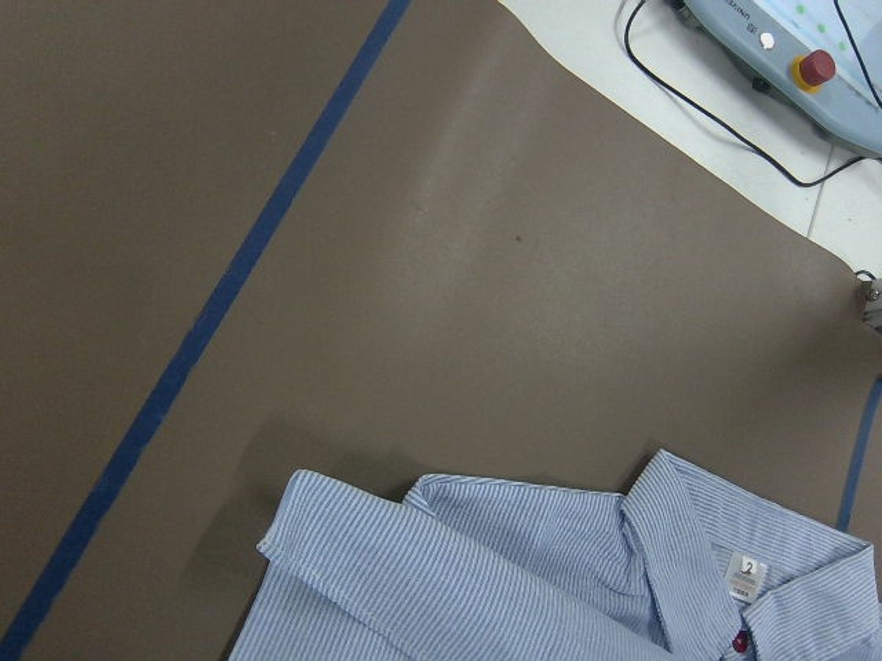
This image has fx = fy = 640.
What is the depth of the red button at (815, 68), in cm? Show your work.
Real span ≈ 2.9 cm
Endpoints: (802, 77), (832, 58)
Apparent span = sqrt((832 - 802)^2 + (77 - 58)^2) = 36 px
Distance from the camera = focal length * real span / apparent span = 640 * 2.9 / 36 = 51.6 cm
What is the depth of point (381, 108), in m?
0.342
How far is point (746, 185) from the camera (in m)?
0.570
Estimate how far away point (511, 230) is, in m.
0.358
